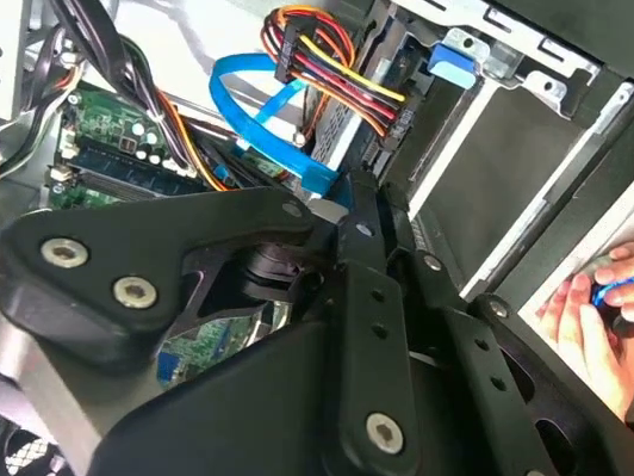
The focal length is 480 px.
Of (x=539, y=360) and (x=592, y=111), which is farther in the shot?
(x=592, y=111)

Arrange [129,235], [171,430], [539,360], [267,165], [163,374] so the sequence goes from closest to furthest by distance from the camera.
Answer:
[171,430] < [129,235] < [539,360] < [267,165] < [163,374]

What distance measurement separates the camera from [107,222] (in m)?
0.081

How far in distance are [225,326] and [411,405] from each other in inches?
15.01

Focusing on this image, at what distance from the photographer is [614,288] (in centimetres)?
39.6

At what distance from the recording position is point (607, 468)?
81 mm

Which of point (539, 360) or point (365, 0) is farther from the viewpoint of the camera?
point (365, 0)

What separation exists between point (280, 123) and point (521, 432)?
29.6 centimetres

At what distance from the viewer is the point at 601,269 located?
40.7cm

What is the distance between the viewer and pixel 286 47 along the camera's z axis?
17.0 centimetres

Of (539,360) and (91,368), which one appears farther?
(539,360)

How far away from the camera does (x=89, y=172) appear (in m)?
0.320

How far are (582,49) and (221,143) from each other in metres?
0.203

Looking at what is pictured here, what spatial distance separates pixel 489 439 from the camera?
0.070m

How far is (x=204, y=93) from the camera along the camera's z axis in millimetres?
329

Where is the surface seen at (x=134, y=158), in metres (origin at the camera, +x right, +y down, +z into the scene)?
(-0.125, -0.055, 0.327)

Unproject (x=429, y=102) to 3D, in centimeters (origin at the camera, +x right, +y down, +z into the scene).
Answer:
(4.3, -5.2, 17.8)

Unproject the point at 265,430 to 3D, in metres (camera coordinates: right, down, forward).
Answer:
(-0.007, 0.026, 0.064)

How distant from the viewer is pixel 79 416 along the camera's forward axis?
0.063 m

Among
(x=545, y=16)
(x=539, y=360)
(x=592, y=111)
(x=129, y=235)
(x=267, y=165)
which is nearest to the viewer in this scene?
(x=129, y=235)

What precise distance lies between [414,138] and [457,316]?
0.346ft

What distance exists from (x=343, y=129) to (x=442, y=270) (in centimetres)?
9.1

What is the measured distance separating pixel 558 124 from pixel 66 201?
32.9 cm
